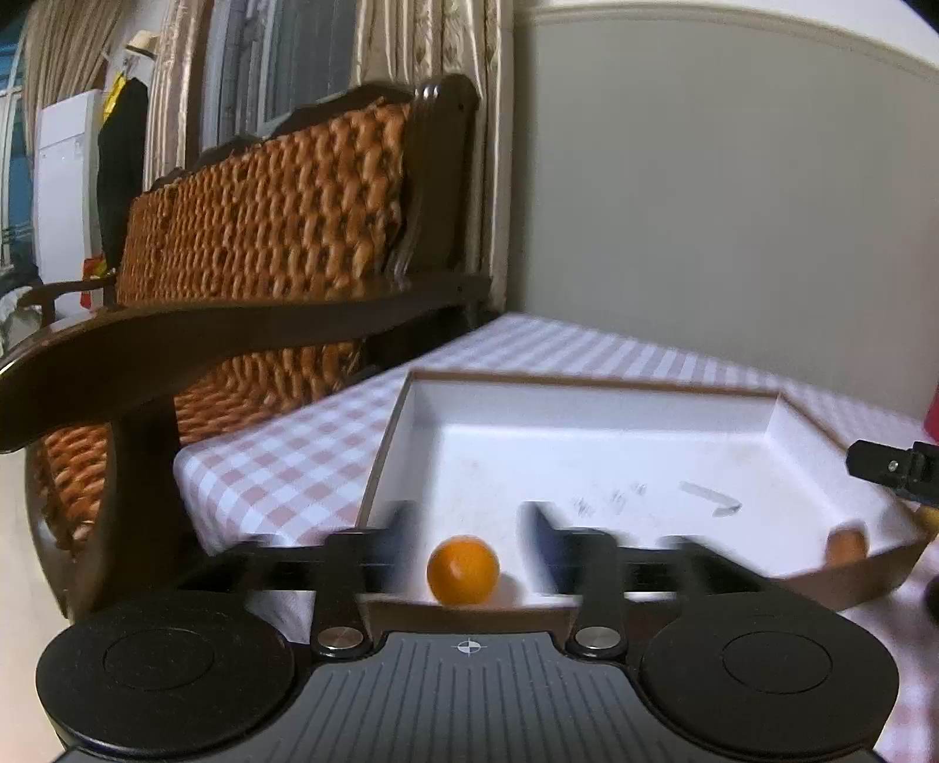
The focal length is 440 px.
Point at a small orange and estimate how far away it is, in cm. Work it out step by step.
Pixel: (464, 565)
Edge pixels: (426, 572), (499, 568)
Size in pixels = √((499 − 426)² + (572 − 568)²) = 73 px
Actual size ≈ 2.8 cm
Distance from the camera = focal length × actual size ÷ size in pixels = 440 × 2.8 ÷ 73 = 16.9 cm
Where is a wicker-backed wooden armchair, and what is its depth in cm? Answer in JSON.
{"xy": [311, 239], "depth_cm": 63.5}
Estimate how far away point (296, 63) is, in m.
0.95
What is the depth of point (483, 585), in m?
0.16
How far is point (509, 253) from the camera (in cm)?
70.9
